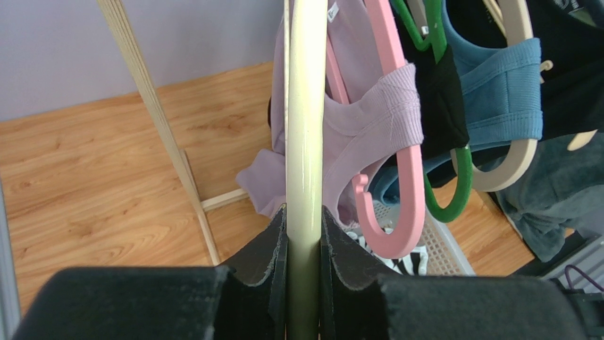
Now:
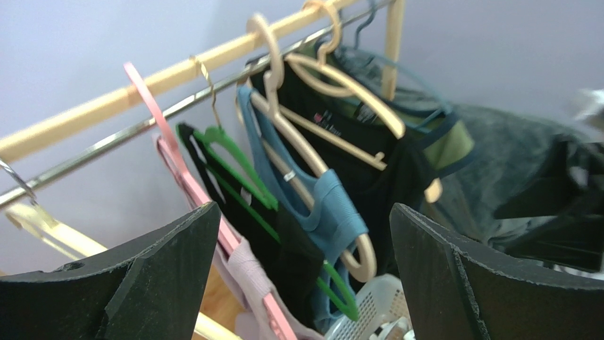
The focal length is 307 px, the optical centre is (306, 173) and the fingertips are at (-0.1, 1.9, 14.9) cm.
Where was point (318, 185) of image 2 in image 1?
[508, 52]
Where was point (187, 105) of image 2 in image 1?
out of view
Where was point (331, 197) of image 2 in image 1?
[517, 75]
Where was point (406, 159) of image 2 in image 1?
[590, 88]
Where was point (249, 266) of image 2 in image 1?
[412, 100]
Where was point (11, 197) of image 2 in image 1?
out of view
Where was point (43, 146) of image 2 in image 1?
out of view
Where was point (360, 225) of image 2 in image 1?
[539, 128]
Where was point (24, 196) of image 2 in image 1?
out of view
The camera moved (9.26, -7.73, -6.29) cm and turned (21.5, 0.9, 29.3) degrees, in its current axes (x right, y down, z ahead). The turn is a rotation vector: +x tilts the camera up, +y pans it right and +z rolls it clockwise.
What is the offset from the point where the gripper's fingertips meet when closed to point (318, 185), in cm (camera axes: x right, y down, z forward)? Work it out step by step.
Match in image 1: (508, 52)
Lens distortion: small
With the camera's turn undone = (508, 52) rotated by (-21.5, -0.9, -29.3) degrees = (431, 99)
Disparity in x = 431 - 318 = 113 px
Pixels from centre = 431 - 306 = 125 px
Depth = (focal length * move right - pixels from centre * move ahead) / disparity = (307 * 9.26 - 125 * (-6.29)) / 113 = (2842.82 - (-786.25)) / 113 = 3629.07 / 113 = 32.1 cm
Right of the camera = (x - centre x) * depth / focal length = (318 - 306) * 32.1 / 307 = 1.3 cm
Down from the camera = (y - centre y) * depth / focal length = (185 - 173) * 32.1 / 307 = 1.3 cm
Offset = (right, down, depth) - fingertips = (1.3, 1.3, 32.1) - (-0.1, 1.9, 14.9) = (1.4, -0.6, 17.2) cm
If I closed now, would that point be between the fingertips? no
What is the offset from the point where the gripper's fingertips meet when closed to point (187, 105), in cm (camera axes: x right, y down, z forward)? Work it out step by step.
Match in image 1: out of view, so can't triangulate
Estimated depth: about 29.3 cm
Right of the camera = (x - centre x) * depth / focal length = (187 - 306) * 29.3 / 307 = -11.4 cm
Down from the camera = (y - centre y) * depth / focal length = (105 - 173) * 29.3 / 307 = -6.5 cm
Offset = (right, down, depth) - fingertips = (-11.4, -6.5, 29.3) - (-0.1, 1.9, 14.9) = (-11.3, -8.4, 14.4) cm
If I closed now, would that point be between the fingertips? no
